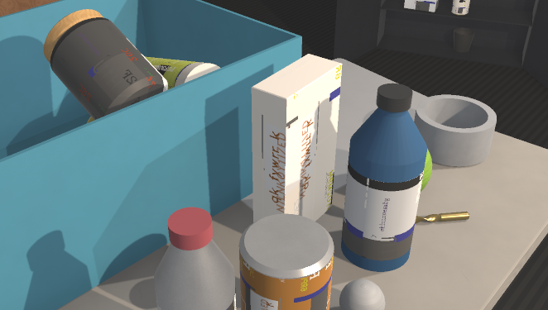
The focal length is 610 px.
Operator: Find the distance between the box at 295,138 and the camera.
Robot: 57 centimetres.
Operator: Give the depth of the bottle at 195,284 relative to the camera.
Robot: 41 centimetres.
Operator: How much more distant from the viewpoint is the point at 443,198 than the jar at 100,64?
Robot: 11 centimetres.
